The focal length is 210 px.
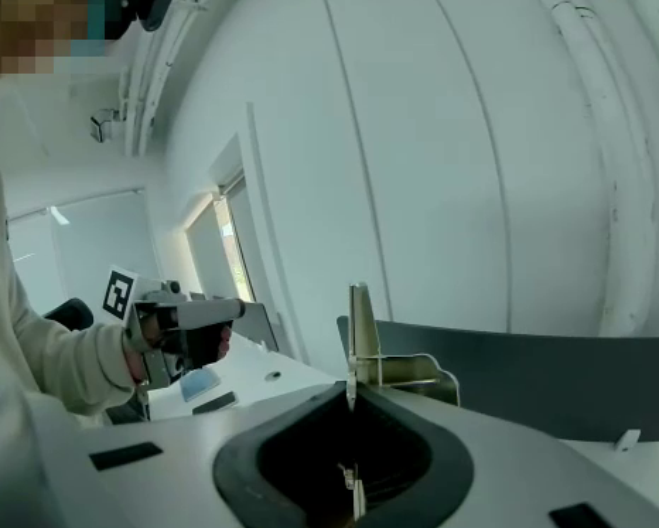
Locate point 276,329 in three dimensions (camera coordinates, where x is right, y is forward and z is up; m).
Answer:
(-0.257, 0.986, -0.310)

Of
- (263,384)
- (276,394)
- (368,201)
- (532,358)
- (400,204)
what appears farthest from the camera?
(263,384)

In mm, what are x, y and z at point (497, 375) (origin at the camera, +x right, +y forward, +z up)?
(312, 301, -208)

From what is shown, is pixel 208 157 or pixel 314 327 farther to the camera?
pixel 208 157

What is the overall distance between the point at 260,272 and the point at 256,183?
749mm

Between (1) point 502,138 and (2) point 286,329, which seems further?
(2) point 286,329

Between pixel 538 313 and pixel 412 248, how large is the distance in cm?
31.7

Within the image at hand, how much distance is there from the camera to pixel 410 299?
0.520 m

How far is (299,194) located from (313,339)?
1.865ft

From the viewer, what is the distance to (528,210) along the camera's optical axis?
0.996 ft

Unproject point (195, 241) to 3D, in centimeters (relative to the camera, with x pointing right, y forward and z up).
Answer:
(-145.8, 215.0, 25.7)

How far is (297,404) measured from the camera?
0.085 meters

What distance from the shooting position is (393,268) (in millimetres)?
535

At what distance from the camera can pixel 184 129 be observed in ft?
4.747

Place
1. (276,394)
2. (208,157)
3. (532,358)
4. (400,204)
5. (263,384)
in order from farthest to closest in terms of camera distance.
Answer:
(208,157) > (263,384) > (276,394) > (400,204) > (532,358)

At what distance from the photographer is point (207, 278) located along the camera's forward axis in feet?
7.080

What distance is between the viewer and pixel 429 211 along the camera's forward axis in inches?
17.38

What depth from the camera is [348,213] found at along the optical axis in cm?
59.1

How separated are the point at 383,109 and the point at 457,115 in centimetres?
17.7

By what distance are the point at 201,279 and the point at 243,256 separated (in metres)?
1.176

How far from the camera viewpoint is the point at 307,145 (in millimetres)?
632

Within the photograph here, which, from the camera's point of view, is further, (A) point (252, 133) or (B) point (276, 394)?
(A) point (252, 133)

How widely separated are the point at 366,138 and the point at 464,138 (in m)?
0.237
